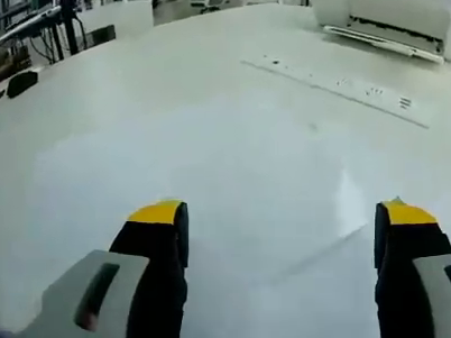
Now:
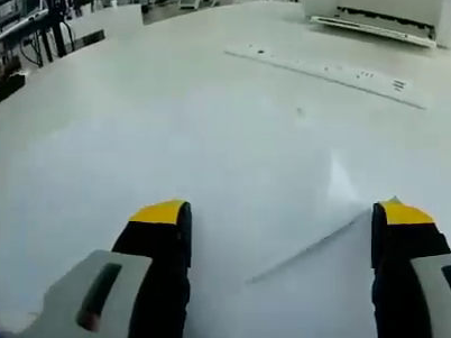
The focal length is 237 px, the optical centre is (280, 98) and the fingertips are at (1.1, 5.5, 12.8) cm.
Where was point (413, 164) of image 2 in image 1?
[414, 182]
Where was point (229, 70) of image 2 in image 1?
[241, 79]
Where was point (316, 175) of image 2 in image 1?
[327, 190]
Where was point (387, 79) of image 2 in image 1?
[395, 96]
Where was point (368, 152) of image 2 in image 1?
[374, 169]
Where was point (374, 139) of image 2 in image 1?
[380, 157]
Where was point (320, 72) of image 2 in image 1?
[332, 86]
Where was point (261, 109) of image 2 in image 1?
[275, 124]
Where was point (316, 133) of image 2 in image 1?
[327, 148]
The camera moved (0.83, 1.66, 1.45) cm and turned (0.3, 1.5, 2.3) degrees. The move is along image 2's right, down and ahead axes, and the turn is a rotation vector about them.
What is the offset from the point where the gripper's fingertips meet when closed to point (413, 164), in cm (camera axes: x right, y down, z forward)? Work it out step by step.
Same point in image 1: (414, 182)
Lens distortion: too large to triangulate
Depth by eye ≈ 14.9 cm
Right of the camera ≈ 9.8 cm
Down from the camera ≈ 4.9 cm
From the fingertips = (right, down, depth) - fingertips = (9.8, 4.9, 14.9) - (1.1, 5.5, 12.8) = (8.7, -0.6, 2.1) cm
Between the fingers? no
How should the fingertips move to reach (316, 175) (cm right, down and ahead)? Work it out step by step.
Same point in image 1: (327, 190)
Lens distortion: too large to triangulate
Depth by eye ≈ 14.6 cm
Right of the camera ≈ 2.4 cm
Down from the camera ≈ 5.0 cm
From the fingertips = (right, down, depth) - fingertips = (2.4, 5.0, 14.6) - (1.1, 5.5, 12.8) = (1.3, -0.5, 1.8) cm
Between the fingers? no
